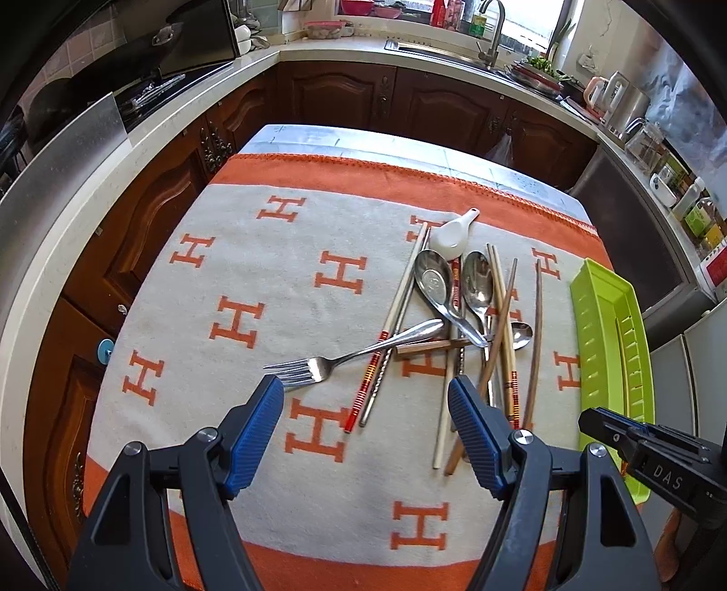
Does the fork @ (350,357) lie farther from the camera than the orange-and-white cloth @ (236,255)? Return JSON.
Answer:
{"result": false}
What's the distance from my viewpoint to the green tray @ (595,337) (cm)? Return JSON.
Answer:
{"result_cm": 22.7}
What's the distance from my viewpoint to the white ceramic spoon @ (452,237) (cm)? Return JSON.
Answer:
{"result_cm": 29.0}
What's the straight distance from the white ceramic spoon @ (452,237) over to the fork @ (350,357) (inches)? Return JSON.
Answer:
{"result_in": 6.8}
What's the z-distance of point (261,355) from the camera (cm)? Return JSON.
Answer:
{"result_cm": 22.4}
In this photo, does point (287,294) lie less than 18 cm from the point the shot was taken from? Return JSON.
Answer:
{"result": false}
